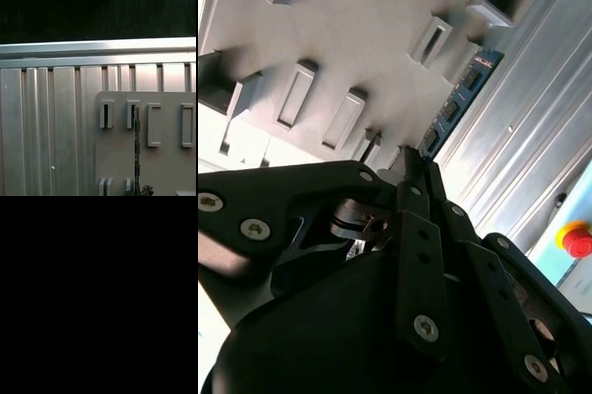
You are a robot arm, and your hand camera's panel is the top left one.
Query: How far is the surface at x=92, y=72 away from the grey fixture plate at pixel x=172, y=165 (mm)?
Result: ~175 mm
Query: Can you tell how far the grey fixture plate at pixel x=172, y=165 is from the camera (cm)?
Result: ~29.5 cm
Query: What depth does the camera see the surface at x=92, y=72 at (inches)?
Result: ~12.6 in
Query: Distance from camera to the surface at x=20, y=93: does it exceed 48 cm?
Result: no
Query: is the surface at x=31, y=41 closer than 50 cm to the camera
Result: no
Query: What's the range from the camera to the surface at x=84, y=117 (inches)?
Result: ~12.6 in
